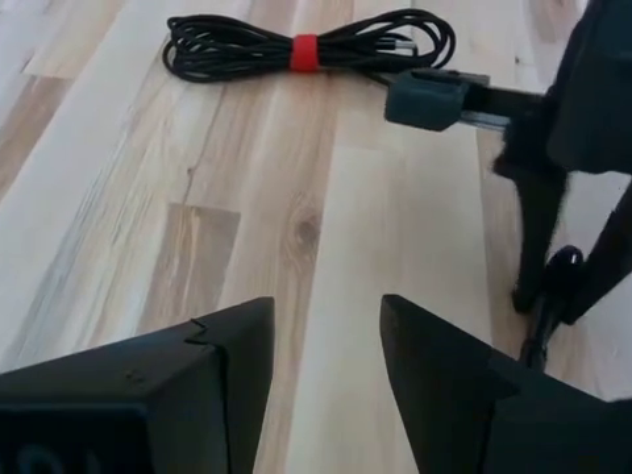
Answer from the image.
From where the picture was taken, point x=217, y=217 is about 23.1 centimetres away.
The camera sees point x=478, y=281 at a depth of 22.6 centimetres.
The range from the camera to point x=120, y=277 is 20.8 centimetres.
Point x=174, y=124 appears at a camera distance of 26.3 centimetres.
